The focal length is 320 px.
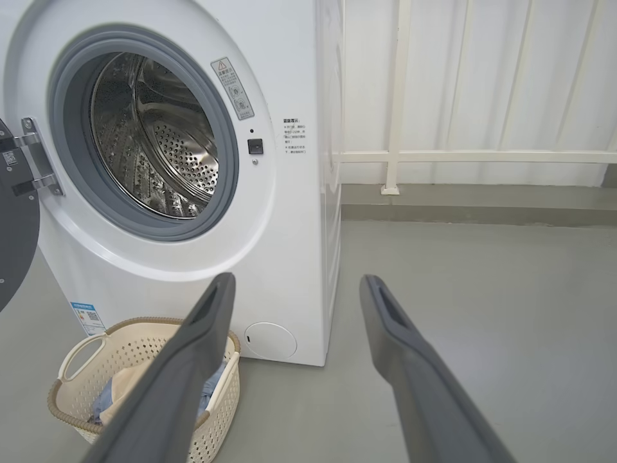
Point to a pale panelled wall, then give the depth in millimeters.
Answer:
[487,77], 1113 millimeters

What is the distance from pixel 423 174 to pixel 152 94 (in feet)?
3.519

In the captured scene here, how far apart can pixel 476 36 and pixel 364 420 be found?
3.895 ft

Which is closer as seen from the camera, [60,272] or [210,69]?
[210,69]

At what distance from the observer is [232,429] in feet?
1.764

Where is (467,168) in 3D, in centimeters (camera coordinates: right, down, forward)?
(64.0, -25.5, 132.0)

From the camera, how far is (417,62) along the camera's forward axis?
112.5 centimetres

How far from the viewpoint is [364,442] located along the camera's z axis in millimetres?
519

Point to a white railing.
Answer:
(519, 156)

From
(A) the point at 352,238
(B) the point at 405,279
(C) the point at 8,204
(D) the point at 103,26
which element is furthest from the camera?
(A) the point at 352,238

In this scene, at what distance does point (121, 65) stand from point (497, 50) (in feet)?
3.737

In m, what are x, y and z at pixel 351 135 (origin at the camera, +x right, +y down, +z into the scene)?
(0.167, -0.374, 1.249)

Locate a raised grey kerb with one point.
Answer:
(519,206)

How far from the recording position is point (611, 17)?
3.115 ft

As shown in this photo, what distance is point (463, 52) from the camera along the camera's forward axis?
1.057 metres

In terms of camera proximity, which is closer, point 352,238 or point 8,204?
point 8,204

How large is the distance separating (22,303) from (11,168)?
2.117 ft

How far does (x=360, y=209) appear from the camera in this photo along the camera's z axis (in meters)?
1.241

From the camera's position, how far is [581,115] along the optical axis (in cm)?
110.9

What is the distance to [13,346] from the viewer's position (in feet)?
2.334
